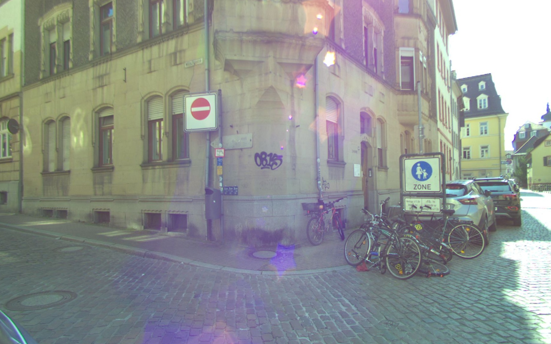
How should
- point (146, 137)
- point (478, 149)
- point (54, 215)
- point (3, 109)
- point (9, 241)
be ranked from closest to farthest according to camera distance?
point (9, 241)
point (146, 137)
point (54, 215)
point (3, 109)
point (478, 149)

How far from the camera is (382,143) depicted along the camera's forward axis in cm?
1304

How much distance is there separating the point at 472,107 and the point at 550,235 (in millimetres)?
38202

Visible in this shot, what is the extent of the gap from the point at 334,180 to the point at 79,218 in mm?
8401

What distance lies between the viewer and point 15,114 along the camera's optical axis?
12.9m

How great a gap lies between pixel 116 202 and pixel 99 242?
6.35 ft

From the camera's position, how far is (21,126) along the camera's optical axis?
1268cm

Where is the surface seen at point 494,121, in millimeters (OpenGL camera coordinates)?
(26912, 5968, -39354)

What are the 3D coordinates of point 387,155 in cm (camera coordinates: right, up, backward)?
(454, 64, -1292)

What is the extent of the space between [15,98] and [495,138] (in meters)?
46.0

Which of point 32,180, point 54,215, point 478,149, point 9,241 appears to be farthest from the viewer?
point 478,149

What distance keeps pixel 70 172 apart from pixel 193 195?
5.78 metres

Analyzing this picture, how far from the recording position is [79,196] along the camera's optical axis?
10375mm

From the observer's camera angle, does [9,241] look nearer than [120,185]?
Yes

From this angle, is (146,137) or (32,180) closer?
(146,137)

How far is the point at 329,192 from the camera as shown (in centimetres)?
884

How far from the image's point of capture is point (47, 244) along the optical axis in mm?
7193

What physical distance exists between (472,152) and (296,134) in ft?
135

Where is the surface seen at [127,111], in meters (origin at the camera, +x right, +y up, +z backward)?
(-4.38, 1.74, -9.29)

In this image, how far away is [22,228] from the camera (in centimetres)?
893

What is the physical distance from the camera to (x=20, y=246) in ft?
21.9

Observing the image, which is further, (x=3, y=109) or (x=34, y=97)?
(x=3, y=109)

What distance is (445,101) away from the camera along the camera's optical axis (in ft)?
87.4
